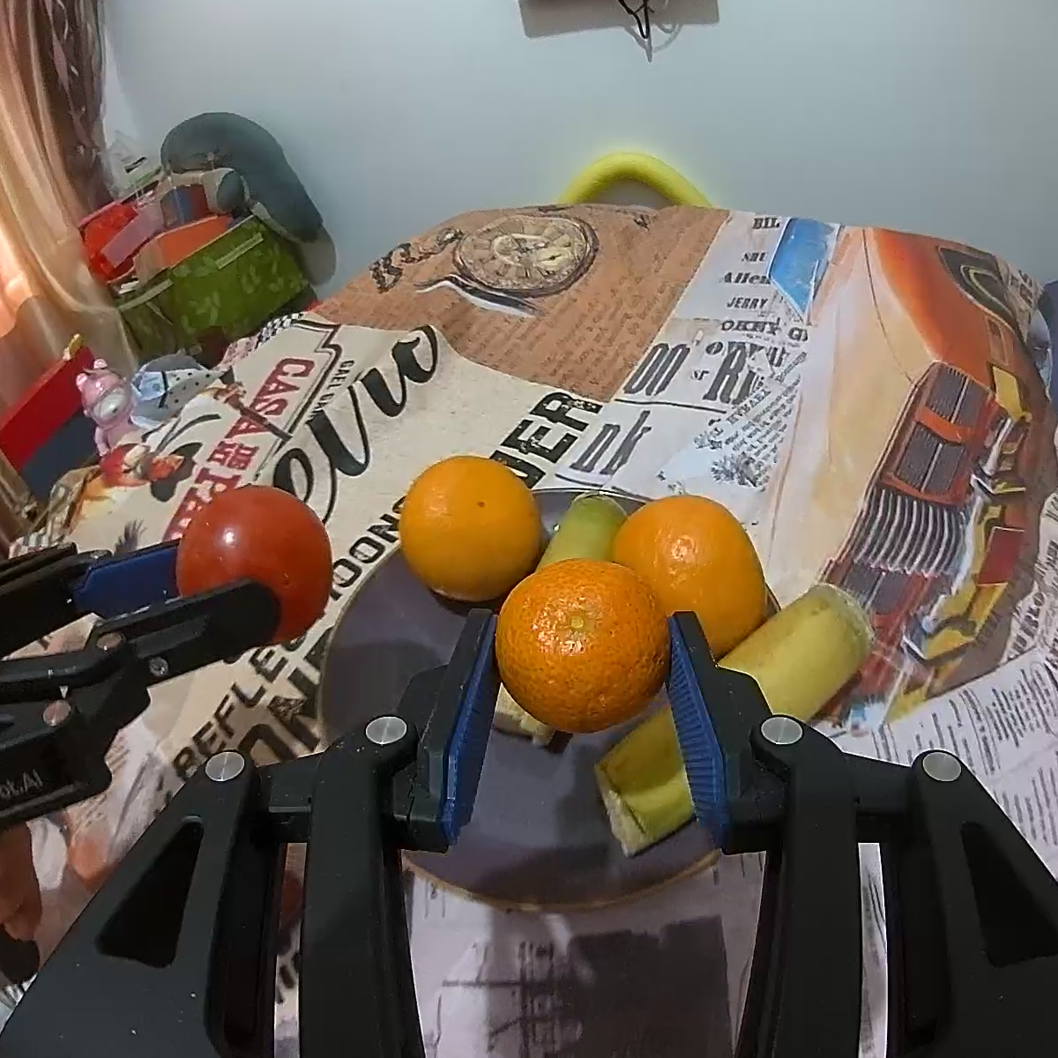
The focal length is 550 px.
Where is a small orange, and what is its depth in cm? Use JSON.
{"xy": [581, 629], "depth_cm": 10.0}
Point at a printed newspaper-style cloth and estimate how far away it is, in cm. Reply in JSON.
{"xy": [840, 383], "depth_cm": 30.3}
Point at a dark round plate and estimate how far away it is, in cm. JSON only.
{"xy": [537, 840], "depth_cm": 16.7}
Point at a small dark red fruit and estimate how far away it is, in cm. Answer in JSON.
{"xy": [263, 534], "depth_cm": 12.8}
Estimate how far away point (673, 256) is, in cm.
44.5
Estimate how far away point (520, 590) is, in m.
0.11
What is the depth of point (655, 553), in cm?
18.9
